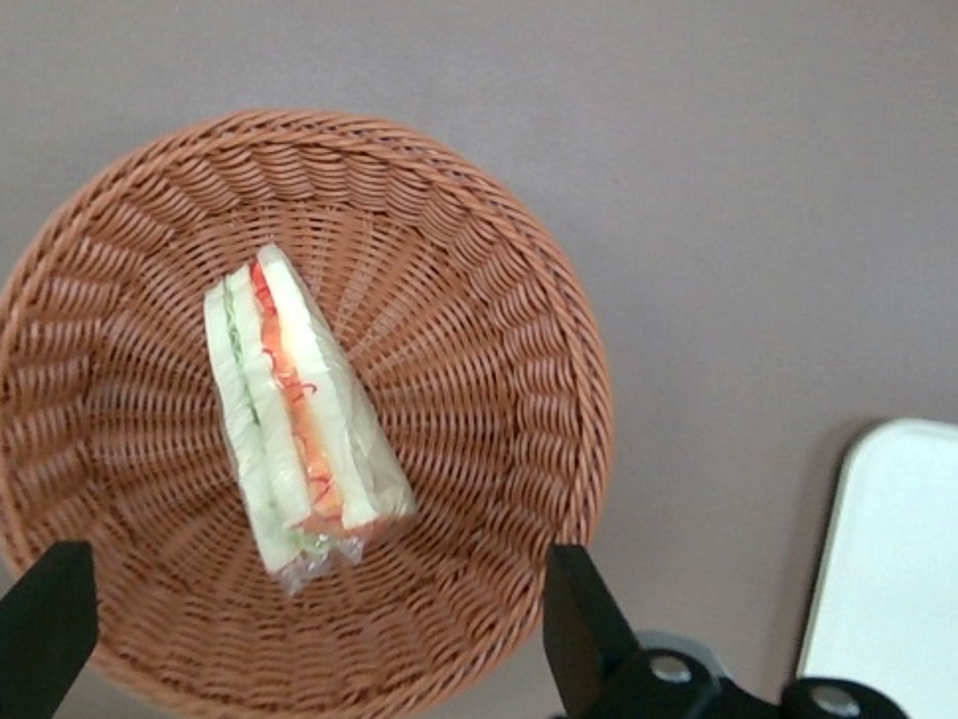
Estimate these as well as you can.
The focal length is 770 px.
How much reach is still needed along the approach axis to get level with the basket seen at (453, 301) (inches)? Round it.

9 in

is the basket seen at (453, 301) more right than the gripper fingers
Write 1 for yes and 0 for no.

1

